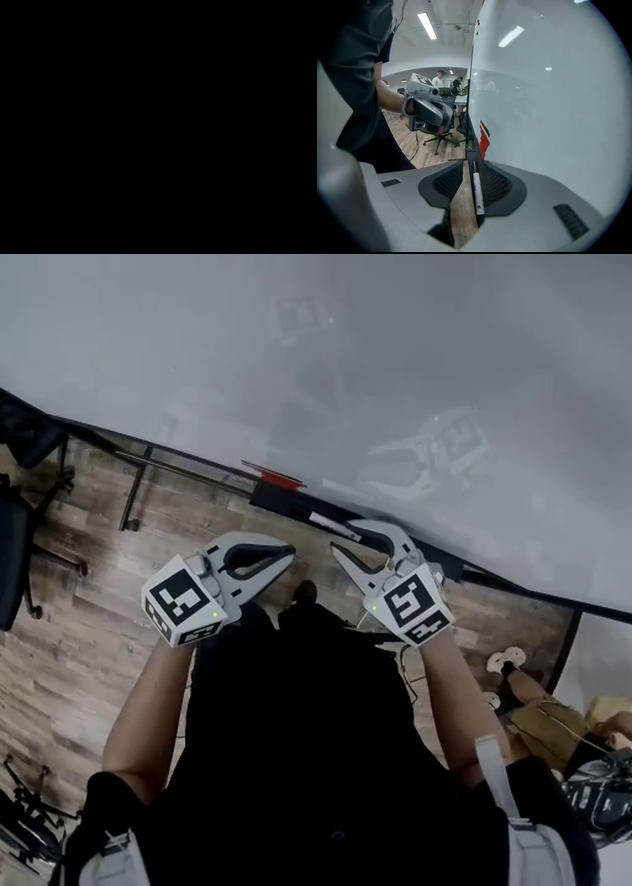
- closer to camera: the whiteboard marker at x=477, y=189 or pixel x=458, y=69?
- the whiteboard marker at x=477, y=189
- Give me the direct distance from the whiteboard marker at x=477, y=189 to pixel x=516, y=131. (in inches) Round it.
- It comes to 6 inches.
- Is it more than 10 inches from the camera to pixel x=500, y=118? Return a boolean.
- false
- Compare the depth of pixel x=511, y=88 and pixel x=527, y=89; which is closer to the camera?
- The closer one is pixel x=527, y=89.
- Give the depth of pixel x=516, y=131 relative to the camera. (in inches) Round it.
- 4 inches, roughly.
